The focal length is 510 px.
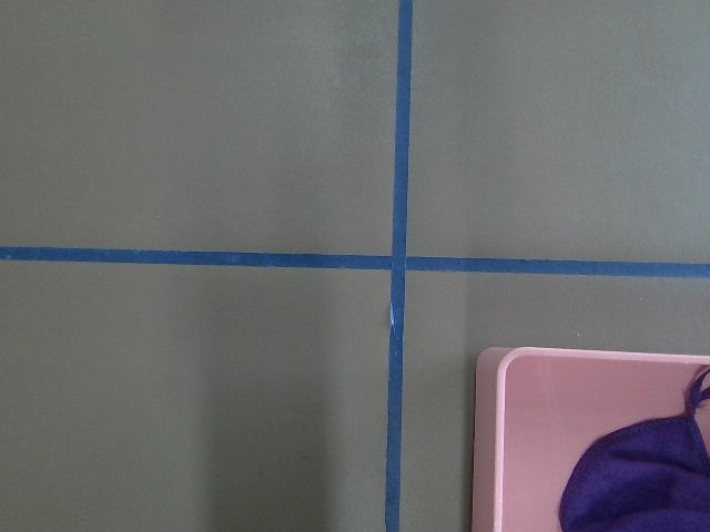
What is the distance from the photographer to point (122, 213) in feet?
1.25

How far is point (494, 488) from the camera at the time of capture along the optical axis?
0.26 meters

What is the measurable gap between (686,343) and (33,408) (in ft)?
1.54

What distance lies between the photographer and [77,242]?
14.99 inches

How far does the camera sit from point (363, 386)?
1.200 feet

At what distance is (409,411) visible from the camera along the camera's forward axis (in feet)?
1.19

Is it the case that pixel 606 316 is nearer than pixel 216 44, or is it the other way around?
pixel 606 316

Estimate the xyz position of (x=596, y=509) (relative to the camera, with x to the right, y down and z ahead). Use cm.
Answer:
(16.1, 16.5, 34.3)

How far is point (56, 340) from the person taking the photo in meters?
0.38

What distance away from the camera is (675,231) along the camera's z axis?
0.36 meters

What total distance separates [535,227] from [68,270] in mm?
344

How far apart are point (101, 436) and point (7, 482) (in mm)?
78

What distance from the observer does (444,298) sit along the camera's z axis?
36.8 cm

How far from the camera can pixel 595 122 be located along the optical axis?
37.2 centimetres

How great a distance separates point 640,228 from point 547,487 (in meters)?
0.19

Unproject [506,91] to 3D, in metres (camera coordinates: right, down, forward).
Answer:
(0.110, -0.127, 0.376)

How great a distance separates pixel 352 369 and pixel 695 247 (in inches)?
10.18

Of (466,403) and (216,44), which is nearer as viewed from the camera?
(466,403)

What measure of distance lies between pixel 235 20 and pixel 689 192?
14.01 inches

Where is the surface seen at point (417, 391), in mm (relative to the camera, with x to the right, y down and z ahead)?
(43, 91, 364)
